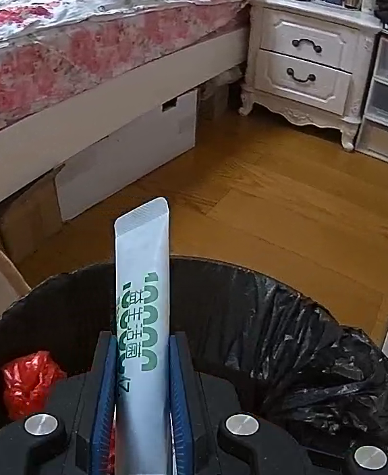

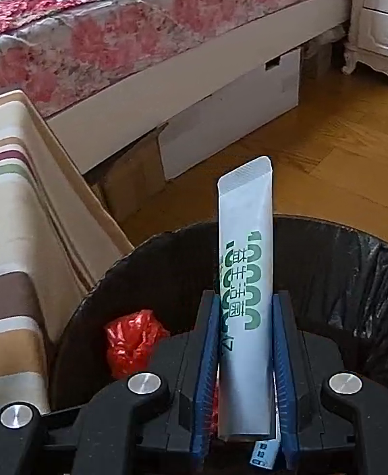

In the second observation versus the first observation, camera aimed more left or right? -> left
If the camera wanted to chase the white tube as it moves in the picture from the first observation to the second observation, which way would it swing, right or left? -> right
